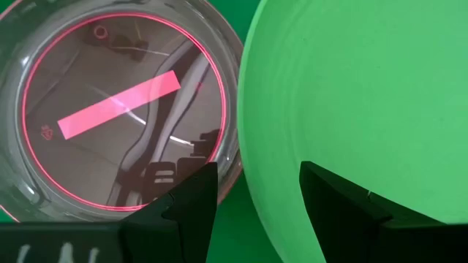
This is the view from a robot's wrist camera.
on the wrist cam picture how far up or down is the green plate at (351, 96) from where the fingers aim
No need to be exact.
3 centimeters up

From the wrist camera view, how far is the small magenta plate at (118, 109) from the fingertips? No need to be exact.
Approx. 9 centimeters

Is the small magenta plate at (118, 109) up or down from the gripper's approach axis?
Up

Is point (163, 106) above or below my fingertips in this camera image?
Above

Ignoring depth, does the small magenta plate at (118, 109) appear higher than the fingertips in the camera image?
Yes

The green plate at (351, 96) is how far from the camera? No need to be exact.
Approx. 14 centimeters

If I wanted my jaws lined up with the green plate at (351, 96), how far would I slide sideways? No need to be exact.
6 centimeters to the right

